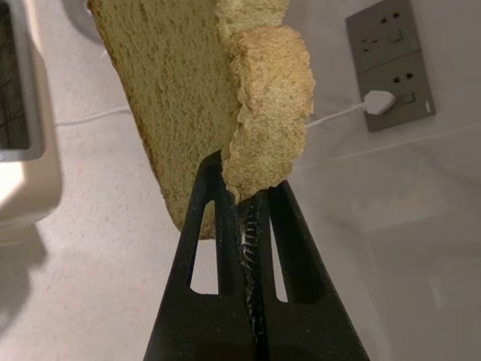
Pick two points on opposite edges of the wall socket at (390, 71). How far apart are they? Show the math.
Actual size ≈ 16.8 cm
Endpoints: (375, 4), (402, 123)
Size in the image = √((402 - 375)² + (123 - 4)²) = 122 px
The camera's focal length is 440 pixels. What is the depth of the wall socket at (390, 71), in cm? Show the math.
Depth = focal length × actual size / size in the image = 440 × 16.8 / 122 = 60.6 cm
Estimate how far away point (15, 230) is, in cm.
36.3
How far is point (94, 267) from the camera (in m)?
0.56
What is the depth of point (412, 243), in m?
0.56
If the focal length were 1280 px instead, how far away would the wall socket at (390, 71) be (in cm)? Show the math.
Depth = focal length × actual size / size in the image = 1280 × 16.8 / 122 = 176.3 cm
